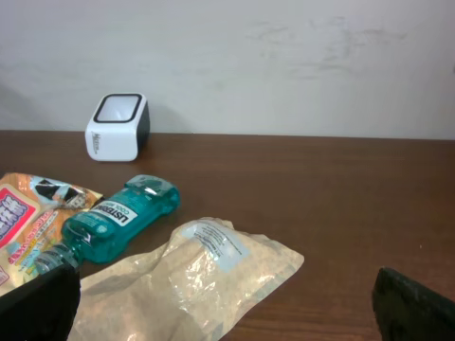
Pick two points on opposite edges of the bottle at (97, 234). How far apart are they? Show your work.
Physical size ≈ 17.3 cm
Edge pixels: (38, 272), (174, 186)
Apparent size = sqrt((174 - 38)^2 + (272 - 186)^2) = 161 px
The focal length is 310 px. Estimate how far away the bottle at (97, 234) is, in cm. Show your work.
Depth = focal length * physical size / apparent size = 310 * 17.3 / 161 = 33.3 cm
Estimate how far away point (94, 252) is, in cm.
31.8
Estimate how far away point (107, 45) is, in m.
0.572
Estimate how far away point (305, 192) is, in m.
0.442
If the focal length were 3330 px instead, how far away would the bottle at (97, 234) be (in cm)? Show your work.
Depth = focal length * physical size / apparent size = 3330 * 17.3 / 161 = 357.8 cm
